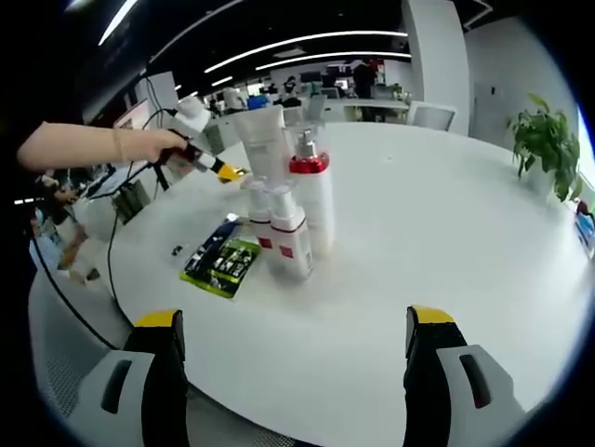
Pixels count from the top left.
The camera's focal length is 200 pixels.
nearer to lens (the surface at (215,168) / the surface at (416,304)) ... surface at (416,304)
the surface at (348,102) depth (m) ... 2.186
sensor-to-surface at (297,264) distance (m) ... 0.215
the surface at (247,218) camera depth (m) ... 0.357
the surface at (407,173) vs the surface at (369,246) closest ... surface at (369,246)
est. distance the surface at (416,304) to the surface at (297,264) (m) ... 0.144
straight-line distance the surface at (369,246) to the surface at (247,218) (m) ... 0.218
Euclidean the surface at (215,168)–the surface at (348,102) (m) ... 2.515
